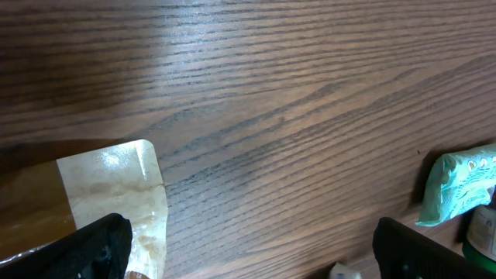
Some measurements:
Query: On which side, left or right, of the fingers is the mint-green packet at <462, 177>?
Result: right
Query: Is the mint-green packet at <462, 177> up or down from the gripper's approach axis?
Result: down
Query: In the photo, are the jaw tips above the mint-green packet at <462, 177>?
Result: no
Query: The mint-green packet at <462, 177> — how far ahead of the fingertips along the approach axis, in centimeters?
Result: approximately 12 centimeters
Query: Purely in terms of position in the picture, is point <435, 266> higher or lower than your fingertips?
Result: lower
